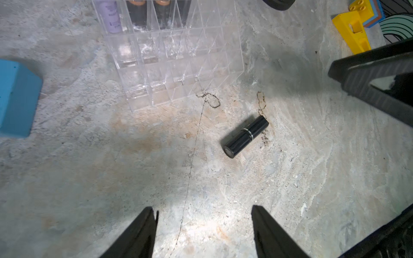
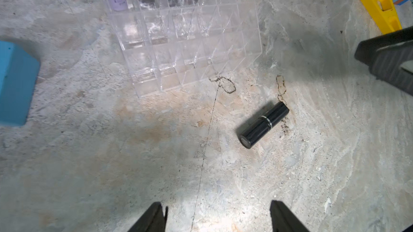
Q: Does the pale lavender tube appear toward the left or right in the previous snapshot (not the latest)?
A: Left.
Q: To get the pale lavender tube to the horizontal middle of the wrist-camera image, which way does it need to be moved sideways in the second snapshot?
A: Right.
